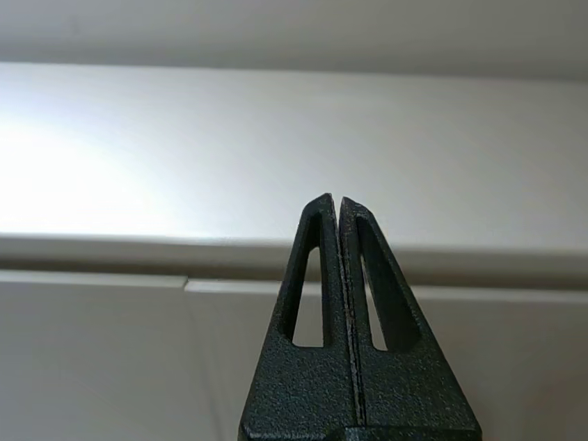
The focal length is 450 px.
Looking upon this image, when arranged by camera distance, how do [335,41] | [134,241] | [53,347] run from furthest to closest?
[335,41], [53,347], [134,241]

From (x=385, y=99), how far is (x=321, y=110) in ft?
0.236

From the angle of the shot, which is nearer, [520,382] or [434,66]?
[520,382]

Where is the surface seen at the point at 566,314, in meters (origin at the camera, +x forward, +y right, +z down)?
(0.363, 0.223, 0.077)

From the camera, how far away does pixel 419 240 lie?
335 millimetres

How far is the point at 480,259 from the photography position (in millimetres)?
337

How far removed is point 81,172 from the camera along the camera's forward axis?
38.5 centimetres

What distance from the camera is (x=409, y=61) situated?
543mm

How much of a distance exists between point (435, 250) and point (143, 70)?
37.9 cm

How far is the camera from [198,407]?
1.631ft

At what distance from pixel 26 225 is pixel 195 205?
4.93 inches

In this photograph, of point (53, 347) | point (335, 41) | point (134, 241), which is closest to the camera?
point (134, 241)

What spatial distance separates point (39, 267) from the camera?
0.363m

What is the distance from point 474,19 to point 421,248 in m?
0.319

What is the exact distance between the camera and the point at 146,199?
36.1 centimetres

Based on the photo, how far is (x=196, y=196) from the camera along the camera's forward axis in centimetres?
36.4

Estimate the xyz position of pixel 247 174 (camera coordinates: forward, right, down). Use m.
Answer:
(0.385, -0.039, -0.039)

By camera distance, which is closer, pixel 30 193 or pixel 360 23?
pixel 30 193

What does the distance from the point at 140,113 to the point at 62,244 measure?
0.167 meters

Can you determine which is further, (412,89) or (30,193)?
(412,89)

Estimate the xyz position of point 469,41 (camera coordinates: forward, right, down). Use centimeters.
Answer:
(52.2, 20.4, -20.8)

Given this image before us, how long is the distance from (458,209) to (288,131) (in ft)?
0.567

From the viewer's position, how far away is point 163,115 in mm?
448
